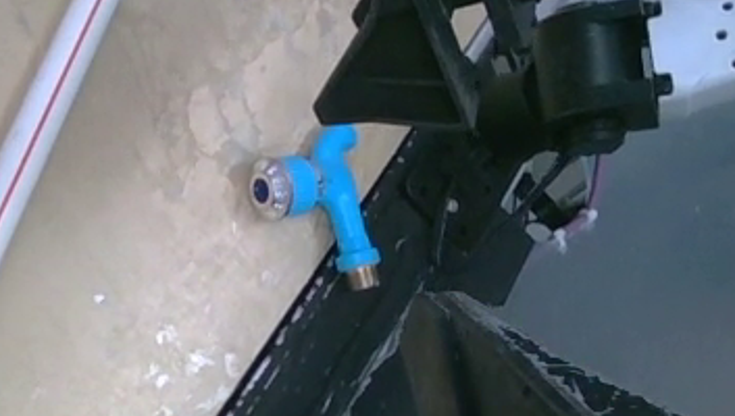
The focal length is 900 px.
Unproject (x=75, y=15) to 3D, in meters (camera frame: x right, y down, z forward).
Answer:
(-0.165, -0.109, 0.482)

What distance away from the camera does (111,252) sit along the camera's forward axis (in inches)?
19.35

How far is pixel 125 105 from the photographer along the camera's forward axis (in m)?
0.51

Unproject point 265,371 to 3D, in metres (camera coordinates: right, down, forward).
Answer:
(-0.062, 0.096, 0.533)

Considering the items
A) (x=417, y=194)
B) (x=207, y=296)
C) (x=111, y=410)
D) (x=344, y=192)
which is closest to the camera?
(x=111, y=410)

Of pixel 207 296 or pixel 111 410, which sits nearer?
pixel 111 410

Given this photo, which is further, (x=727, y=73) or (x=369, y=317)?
(x=369, y=317)

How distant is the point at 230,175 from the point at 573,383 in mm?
450

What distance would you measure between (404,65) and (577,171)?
0.34 m

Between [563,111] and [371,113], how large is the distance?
0.19m

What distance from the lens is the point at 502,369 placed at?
0.12 metres

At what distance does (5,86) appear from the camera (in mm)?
471

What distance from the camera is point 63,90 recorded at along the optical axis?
0.47 metres

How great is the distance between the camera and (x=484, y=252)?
64.2 centimetres

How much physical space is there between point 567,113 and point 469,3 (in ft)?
0.67

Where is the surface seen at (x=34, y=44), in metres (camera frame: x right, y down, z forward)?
(-0.190, -0.093, 0.486)

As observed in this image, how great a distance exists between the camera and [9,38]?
1.567 feet

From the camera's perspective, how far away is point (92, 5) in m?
0.49

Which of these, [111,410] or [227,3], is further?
[227,3]

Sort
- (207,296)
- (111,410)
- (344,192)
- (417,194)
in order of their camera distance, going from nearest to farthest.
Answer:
(111,410)
(207,296)
(344,192)
(417,194)

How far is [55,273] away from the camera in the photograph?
18.54 inches

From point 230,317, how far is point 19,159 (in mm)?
157

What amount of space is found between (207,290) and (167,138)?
94 millimetres
